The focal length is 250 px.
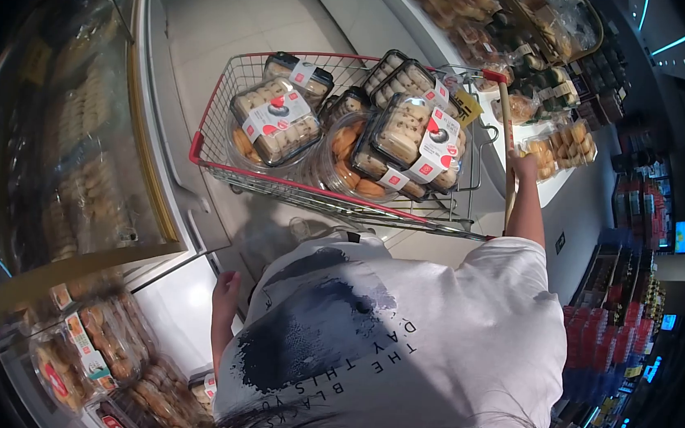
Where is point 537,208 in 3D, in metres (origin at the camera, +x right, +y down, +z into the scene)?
(0.384, -0.013, 0.385)

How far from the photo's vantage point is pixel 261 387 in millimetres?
200

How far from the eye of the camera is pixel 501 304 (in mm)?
205

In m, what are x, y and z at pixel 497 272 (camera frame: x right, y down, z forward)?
(0.189, 0.072, 0.259)

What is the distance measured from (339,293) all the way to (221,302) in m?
0.292

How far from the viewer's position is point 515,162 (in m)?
0.473

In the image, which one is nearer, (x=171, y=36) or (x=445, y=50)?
(x=445, y=50)

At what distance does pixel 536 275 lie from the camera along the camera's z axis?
255 mm

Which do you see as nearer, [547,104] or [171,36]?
[547,104]

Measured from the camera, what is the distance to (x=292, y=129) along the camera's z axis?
0.523 m

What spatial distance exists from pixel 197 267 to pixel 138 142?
1.281 ft

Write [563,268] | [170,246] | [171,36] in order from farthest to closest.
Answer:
[563,268] → [171,36] → [170,246]

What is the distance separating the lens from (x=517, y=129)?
963mm

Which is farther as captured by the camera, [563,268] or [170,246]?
[563,268]

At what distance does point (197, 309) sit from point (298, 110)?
22.34 inches

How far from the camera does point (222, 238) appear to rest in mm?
1117

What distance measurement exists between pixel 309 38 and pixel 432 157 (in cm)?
152.7

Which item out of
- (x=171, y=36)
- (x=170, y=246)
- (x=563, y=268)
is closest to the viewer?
(x=170, y=246)

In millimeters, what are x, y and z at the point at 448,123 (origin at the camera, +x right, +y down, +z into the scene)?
(217, -187, 459)

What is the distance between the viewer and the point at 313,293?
26.9 cm

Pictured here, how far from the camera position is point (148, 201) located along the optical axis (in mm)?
489

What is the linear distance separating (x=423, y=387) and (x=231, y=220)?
124.8cm

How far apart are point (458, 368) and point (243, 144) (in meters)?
0.611
